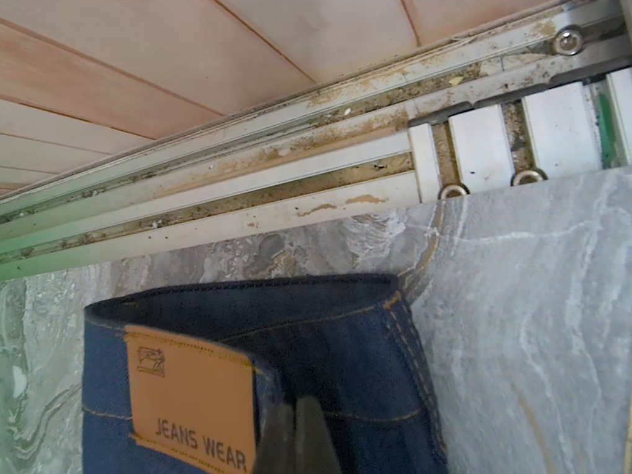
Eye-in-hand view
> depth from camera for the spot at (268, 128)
Approx. 9.8 inches
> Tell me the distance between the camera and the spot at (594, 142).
Approx. 6.7 inches
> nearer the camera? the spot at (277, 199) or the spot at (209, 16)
The spot at (209, 16)
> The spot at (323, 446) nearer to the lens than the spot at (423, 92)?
Yes
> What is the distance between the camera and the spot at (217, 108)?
Approx. 9.7 inches
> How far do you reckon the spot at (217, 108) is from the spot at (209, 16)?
Approx. 3.5 inches
